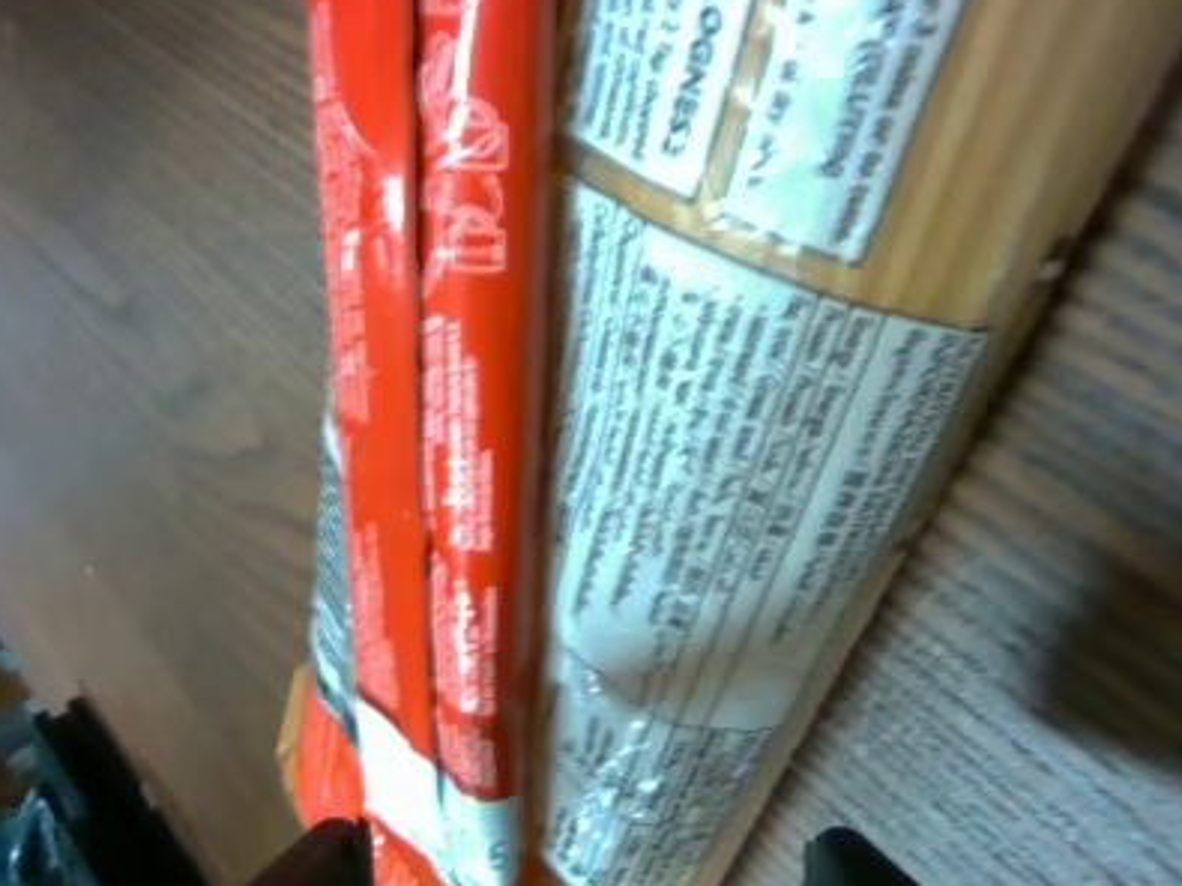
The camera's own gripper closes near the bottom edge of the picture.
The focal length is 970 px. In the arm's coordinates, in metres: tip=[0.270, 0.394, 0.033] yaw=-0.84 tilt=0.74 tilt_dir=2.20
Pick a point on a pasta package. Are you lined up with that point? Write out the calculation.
Pasta package: at (827, 175)
Going straight down, the gripper lands at: (706, 788)
Error right in the picture ≈ 0.013 m
Error up in the picture ≈ 0.064 m
Picture right, in the arm's axes = (cos(yaw), sin(yaw)) = (cos(-0.84), sin(-0.84)) = (0.667, -0.745)
Picture up, in the arm's axes = (-sin(yaw), cos(yaw)) = (0.745, 0.667)
Move = error right × picture right + error up × picture up = 0.013 × (0.667, -0.745) + 0.064 × (0.745, 0.667) = (0.056, 0.033) m
Target = tip + move = (0.270, 0.394) + (0.056, 0.033) = (0.326, 0.427) m
Length of the move = √(0.056² + 0.033²) = 0.065 m
Lined up (within 0.02 m)? 0.065 ≥ 0.02, so no
